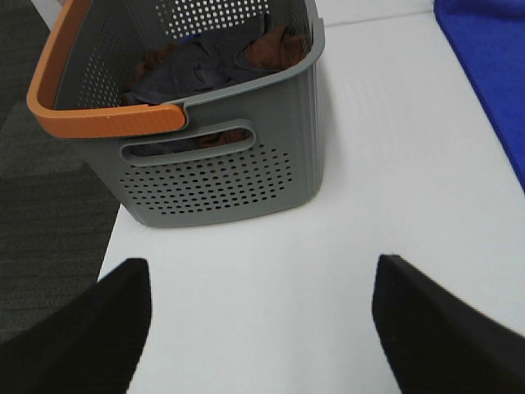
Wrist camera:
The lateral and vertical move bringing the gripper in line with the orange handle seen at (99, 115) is 123 mm left and 6 mm up.
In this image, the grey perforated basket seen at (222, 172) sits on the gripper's left.
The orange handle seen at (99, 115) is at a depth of 318 mm.
